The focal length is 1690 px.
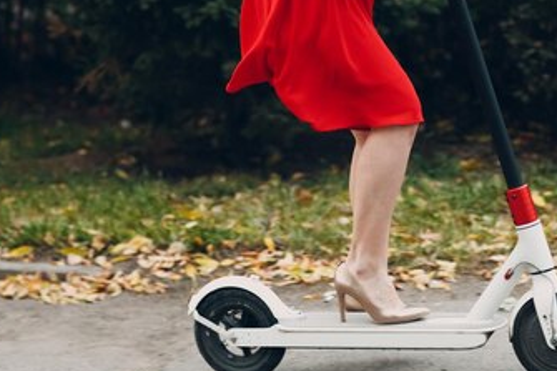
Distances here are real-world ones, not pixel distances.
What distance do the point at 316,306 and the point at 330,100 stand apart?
1378 mm

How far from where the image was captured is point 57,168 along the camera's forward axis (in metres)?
9.71

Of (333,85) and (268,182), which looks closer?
(333,85)

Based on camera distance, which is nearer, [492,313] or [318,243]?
[492,313]

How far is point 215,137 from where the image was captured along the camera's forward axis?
30.6 feet

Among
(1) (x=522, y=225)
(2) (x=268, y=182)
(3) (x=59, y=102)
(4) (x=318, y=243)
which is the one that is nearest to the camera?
(1) (x=522, y=225)

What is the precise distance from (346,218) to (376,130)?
8.38ft

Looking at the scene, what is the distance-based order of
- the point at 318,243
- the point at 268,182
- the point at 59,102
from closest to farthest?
the point at 318,243 → the point at 268,182 → the point at 59,102

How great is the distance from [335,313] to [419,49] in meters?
4.79

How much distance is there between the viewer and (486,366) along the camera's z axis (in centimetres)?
522

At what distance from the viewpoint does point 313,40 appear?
5018 millimetres

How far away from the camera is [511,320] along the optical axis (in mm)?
4972

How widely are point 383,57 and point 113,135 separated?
19.0 feet

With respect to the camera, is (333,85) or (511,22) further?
(511,22)

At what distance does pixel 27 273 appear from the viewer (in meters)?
6.97

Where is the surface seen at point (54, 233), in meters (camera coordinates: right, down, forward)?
(-0.97, 0.21, 7.35)

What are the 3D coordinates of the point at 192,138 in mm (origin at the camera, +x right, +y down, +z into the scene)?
(-505, -272, 9917)

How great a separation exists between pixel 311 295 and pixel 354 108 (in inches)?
59.6

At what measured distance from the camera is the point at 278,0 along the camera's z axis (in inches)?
197

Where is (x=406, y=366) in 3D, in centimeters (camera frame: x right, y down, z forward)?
(40, 57, 529)

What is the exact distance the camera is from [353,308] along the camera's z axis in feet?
17.3

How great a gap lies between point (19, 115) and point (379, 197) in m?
7.04

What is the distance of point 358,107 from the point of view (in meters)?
5.03
